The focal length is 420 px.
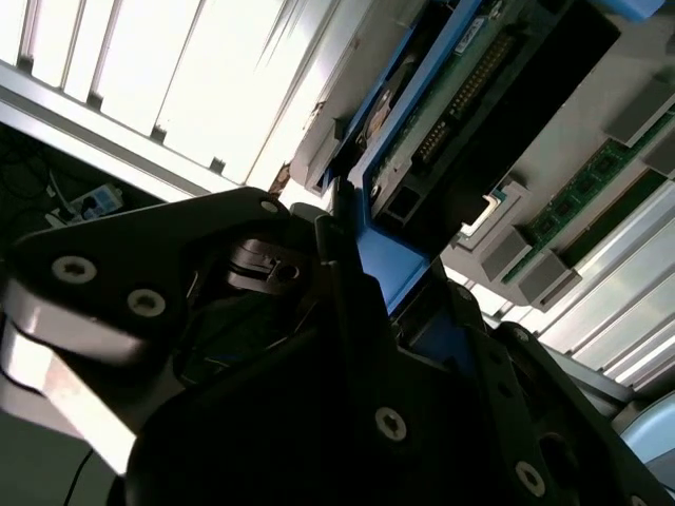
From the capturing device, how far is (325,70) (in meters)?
0.24

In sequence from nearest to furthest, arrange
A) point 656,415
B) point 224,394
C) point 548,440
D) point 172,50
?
point 224,394 → point 548,440 → point 172,50 → point 656,415

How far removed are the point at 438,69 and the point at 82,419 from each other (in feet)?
0.41

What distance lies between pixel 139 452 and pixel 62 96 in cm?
26.1

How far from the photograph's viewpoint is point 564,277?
0.896ft

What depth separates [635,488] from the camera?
80mm

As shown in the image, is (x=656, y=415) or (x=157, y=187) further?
(x=656, y=415)

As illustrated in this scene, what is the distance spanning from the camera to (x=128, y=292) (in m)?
0.07

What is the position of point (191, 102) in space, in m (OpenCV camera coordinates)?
(-0.086, -0.088, 0.247)

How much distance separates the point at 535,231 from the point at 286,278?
0.696 ft

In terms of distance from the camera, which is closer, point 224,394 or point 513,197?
point 224,394

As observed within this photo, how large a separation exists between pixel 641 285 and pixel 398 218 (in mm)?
295

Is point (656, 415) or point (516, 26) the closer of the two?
point (516, 26)

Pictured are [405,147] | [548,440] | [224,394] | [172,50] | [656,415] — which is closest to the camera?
[224,394]

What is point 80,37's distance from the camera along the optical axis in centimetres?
22.8

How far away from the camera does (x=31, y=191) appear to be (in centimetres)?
114.7

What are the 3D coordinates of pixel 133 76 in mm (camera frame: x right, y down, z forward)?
(-117, -101, 239)

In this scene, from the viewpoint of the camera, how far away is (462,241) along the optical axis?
0.28 meters

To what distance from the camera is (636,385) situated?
370 mm

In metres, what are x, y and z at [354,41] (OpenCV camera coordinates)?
(0.010, -0.116, 0.230)

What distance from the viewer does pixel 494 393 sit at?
3.14 inches

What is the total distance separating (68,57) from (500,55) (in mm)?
244

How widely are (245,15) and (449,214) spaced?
180mm
